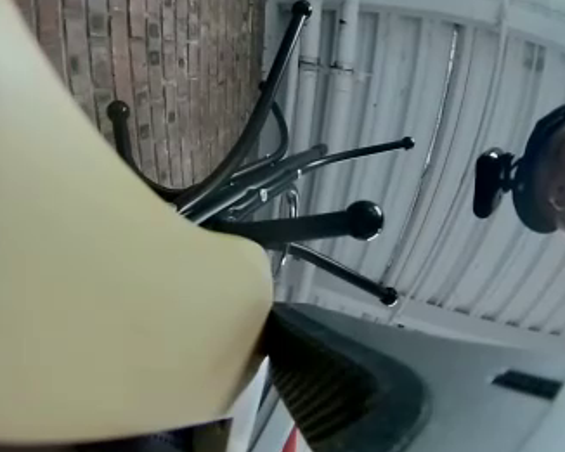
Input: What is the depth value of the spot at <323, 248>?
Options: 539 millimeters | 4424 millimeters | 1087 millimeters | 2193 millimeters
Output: 2193 millimeters
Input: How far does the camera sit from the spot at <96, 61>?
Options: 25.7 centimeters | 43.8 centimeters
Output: 43.8 centimeters
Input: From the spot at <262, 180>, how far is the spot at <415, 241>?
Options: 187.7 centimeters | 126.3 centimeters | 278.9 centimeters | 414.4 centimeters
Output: 187.7 centimeters
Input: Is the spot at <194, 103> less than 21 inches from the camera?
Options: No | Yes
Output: No
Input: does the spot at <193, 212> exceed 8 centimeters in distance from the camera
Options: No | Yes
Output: Yes
